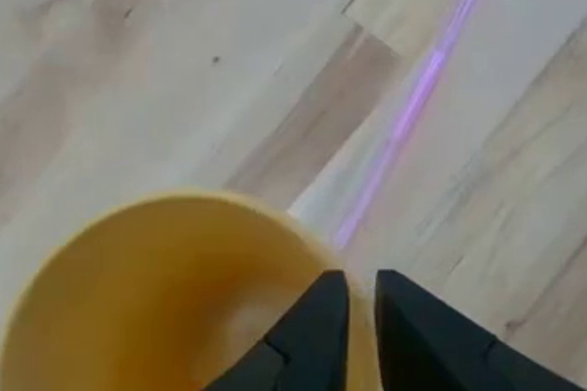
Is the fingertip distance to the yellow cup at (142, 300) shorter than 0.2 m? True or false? true
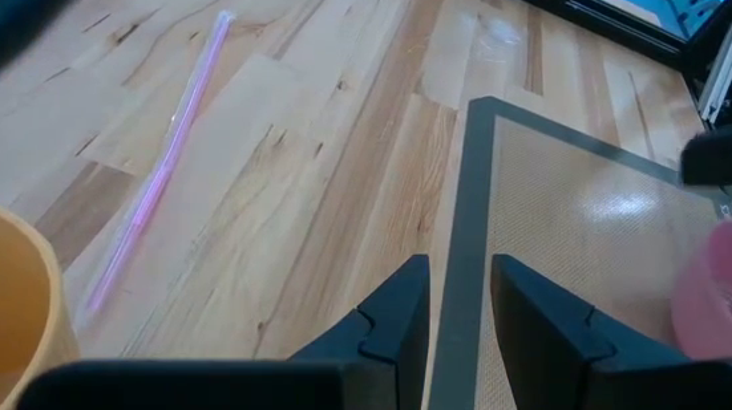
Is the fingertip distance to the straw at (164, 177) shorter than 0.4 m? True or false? true
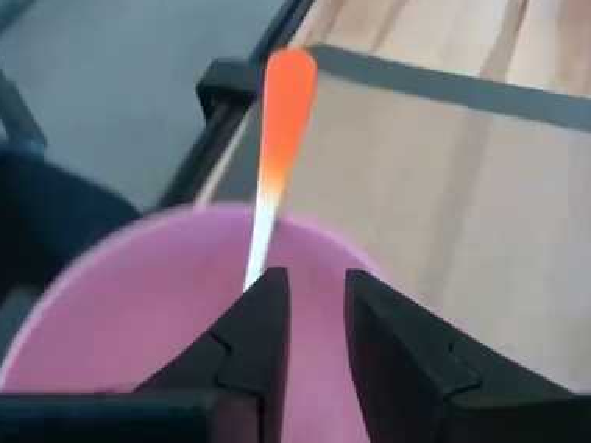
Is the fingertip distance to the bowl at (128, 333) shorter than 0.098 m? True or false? false
